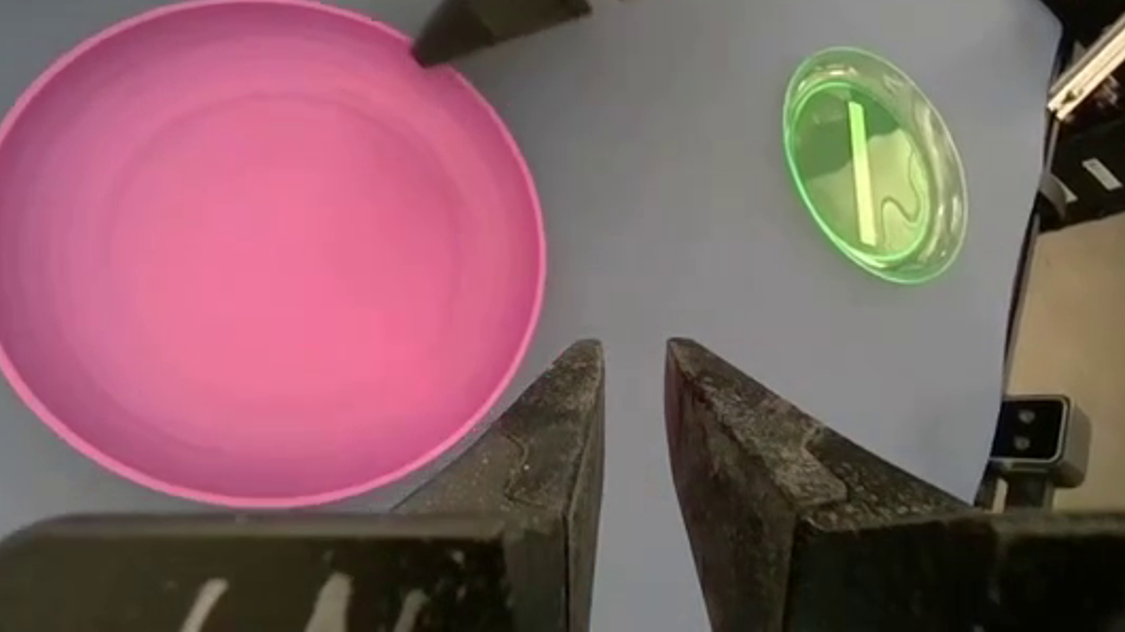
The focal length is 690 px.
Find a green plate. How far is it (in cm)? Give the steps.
Location: (869, 147)
Endpoints: (819, 53), (931, 277)
Span in the image = √((931 − 819)² + (277 − 53)²) = 250 px
True span ≈ 15.7 cm
Distance from the camera = focal length × true span / span in the image = 690 × 15.7 / 250 = 43.3 cm
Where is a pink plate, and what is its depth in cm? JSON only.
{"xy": [257, 251], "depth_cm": 25.5}
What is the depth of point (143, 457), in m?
0.21
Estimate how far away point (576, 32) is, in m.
0.36
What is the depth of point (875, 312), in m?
0.39
